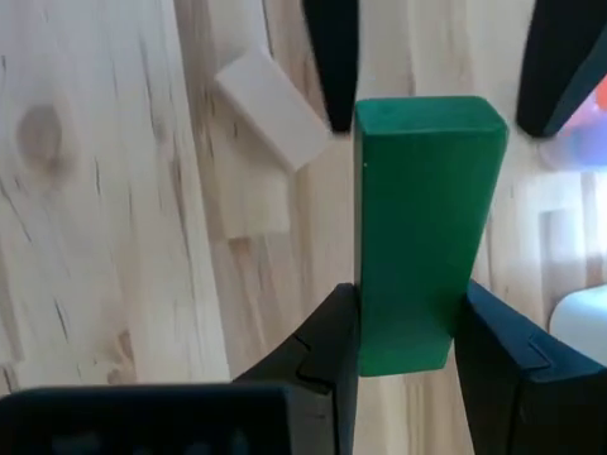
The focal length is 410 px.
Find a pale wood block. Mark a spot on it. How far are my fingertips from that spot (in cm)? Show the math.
Where the fingertips would meet: pixel (403, 298), depth ≈ 10.9 cm
Pale wood block: pixel (263, 95), depth ≈ 21.4 cm
Forward = object depth - fingertip depth = 21.4 - 10.9 = 10.5 cm
Right of the fingertips ≈ -6.3 cm
Down from the fingertips ≈ -8.8 cm
Distance = √(forward² + right² + down²) = √(10.5² + (-6.3)² + (-8.8)²) = 15.1 cm
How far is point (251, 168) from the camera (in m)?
0.223
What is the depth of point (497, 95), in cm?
27.9
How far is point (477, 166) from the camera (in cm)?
7.3
